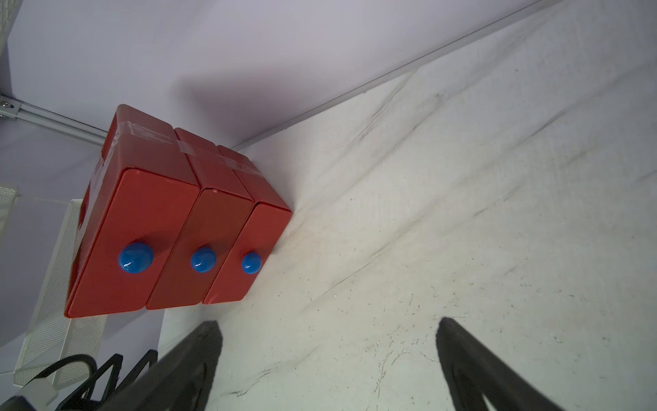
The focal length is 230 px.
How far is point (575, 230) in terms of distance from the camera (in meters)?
0.182

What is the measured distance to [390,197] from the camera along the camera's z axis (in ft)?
0.936

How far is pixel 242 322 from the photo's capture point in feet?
1.346

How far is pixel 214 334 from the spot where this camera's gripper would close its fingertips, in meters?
0.045

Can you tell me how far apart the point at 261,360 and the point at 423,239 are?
0.303 m

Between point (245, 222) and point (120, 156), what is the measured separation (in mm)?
153

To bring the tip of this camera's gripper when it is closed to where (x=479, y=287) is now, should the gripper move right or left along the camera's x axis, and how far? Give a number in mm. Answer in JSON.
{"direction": "right", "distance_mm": 142}

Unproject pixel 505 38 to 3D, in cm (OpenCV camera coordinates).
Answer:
(19.2, -15.9, 24.2)

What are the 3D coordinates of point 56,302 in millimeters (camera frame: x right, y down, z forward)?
(-568, 202, 488)

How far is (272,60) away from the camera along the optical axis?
346 mm

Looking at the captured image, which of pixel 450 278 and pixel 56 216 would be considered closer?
pixel 450 278

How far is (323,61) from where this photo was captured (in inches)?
13.40

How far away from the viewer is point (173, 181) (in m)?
0.248

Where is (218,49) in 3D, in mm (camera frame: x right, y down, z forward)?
(-154, -204, 335)

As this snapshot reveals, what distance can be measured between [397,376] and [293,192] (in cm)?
27.5

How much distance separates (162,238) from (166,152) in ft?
0.328

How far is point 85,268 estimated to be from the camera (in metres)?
0.241

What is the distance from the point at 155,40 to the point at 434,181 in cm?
41.7

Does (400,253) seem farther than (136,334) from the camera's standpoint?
No

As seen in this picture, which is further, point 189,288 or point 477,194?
point 189,288

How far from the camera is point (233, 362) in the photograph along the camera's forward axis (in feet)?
1.318

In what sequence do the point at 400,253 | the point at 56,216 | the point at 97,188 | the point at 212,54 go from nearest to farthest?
the point at 400,253
the point at 97,188
the point at 212,54
the point at 56,216

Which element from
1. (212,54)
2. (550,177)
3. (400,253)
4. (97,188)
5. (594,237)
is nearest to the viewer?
(594,237)

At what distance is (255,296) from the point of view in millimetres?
403

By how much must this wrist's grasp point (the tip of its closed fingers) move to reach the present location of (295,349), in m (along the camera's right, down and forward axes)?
(-0.042, 0.145, 0.230)

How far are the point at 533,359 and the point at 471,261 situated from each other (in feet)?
0.253

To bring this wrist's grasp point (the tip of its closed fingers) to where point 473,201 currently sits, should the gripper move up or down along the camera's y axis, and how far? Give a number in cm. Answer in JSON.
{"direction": "up", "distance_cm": 5.0}
